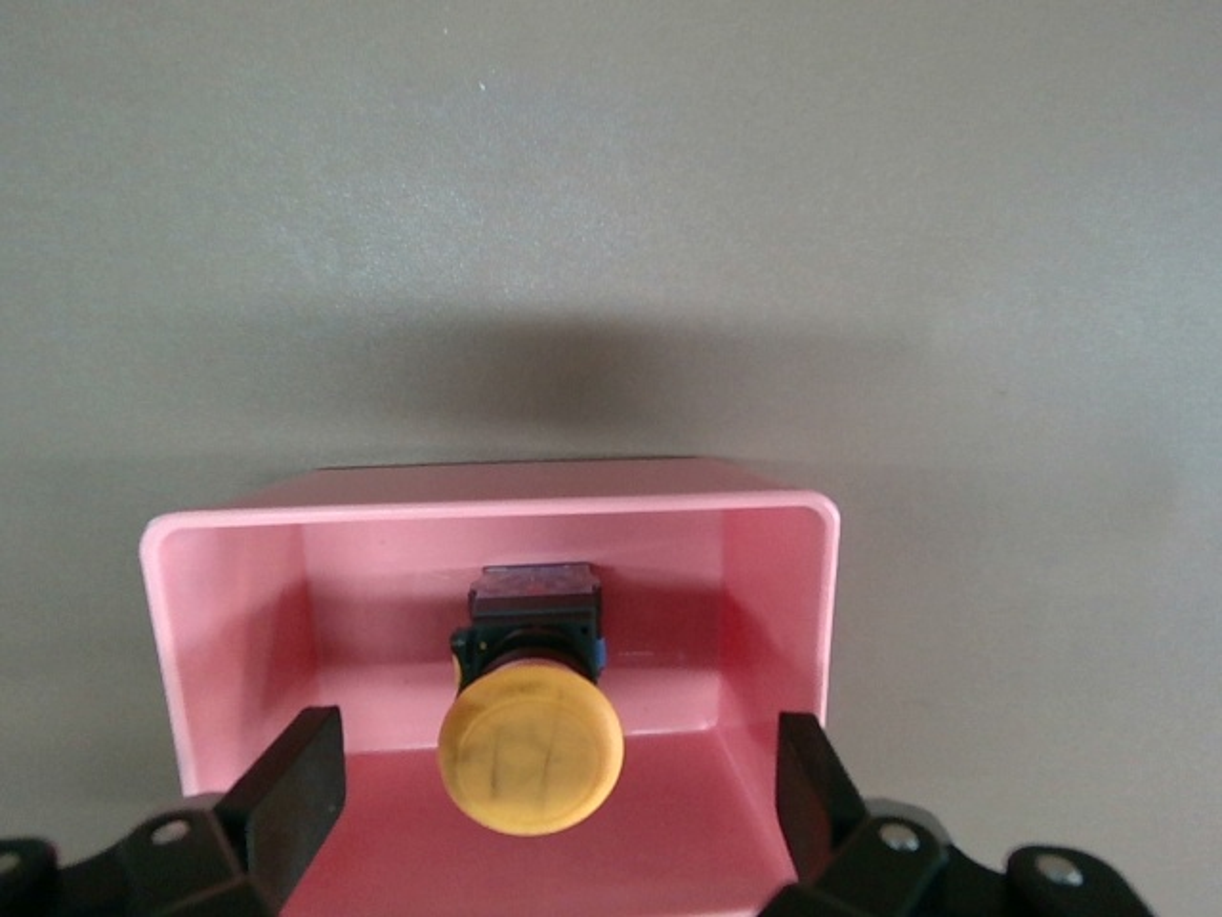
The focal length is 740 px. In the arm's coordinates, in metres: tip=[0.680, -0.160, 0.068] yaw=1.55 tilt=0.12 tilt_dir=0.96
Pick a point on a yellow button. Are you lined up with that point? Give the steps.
Yellow button: pixel (531, 736)
Going straight down, the gripper lands at: (567, 730)
Gap right in the picture ≈ -0.007 m
Gap up in the picture ≈ 0.007 m
Picture right, in the arm's axes = (cos(yaw), sin(yaw)) = (cos(1.55), sin(1.55)) = (0.021, 1.000)
Picture up, in the arm's axes = (-sin(yaw), cos(yaw)) = (-1.000, 0.021)
Move = gap right × picture right + gap up × picture up = -0.007 × (0.021, 1.000) + 0.007 × (-1.000, 0.021) = (-0.007, -0.007) m
Goal = tip + move = (0.680, -0.160) + (-0.007, -0.007) = (0.673, -0.167) m
Distance to move = √((-0.007)² + (-0.007)²) = 0.010 m
Lined up (within 0.02 m)? 0.010 < 0.02, so yes
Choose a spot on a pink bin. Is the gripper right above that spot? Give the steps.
Pink bin: pixel (316, 591)
Going straight down, the gripper lands at: (567, 730)
Gap right in the picture ≈ -0.072 m
Gap up in the picture ≈ 0.011 m
Picture right, in the arm's axes = (cos(yaw), sin(yaw)) = (cos(1.55), sin(1.55)) = (0.021, 1.000)
Picture up, in the arm's axes = (-sin(yaw), cos(yaw)) = (-1.000, 0.021)
Move = gap right × picture right + gap up × picture up = -0.072 × (0.021, 1.000) + 0.011 × (-1.000, 0.021) = (-0.013, -0.072) m
Goal = tip + move = (0.680, -0.160) + (-0.013, -0.072) = (0.667, -0.232) m
Distance to move = √((-0.013)² + (-0.072)²) = 0.073 m
Lined up (within 0.02 m)? 0.073 ≥ 0.02, so no
